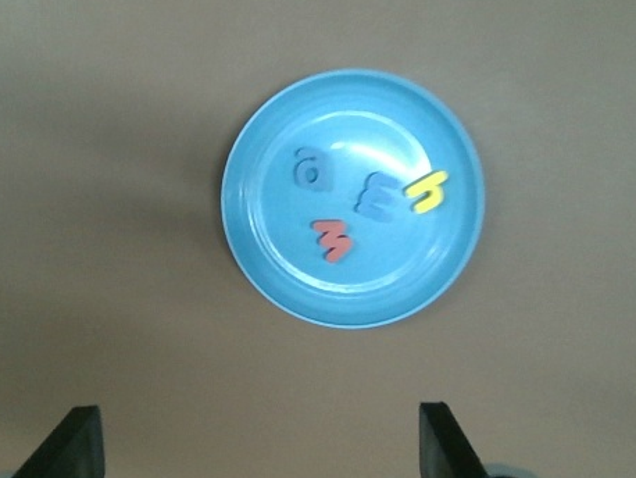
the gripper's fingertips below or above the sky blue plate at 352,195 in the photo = below
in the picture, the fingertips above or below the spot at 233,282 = below
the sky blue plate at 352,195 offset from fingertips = right by 5.6 cm / up by 4.5 cm / forward by 26.6 cm
